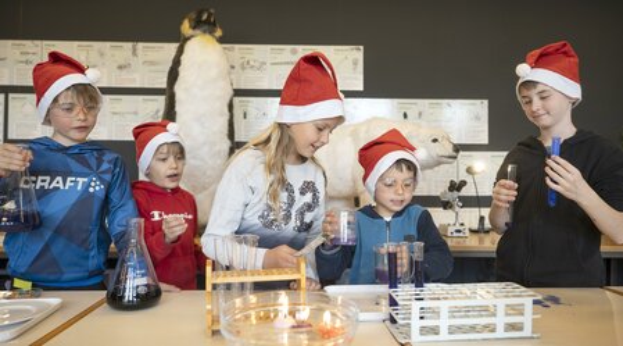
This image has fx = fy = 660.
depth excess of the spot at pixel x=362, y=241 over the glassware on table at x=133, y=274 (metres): 0.50
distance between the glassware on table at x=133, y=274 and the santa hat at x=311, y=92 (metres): 0.75
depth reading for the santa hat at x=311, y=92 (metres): 1.99
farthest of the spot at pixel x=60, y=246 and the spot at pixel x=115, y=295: spot at pixel x=60, y=246
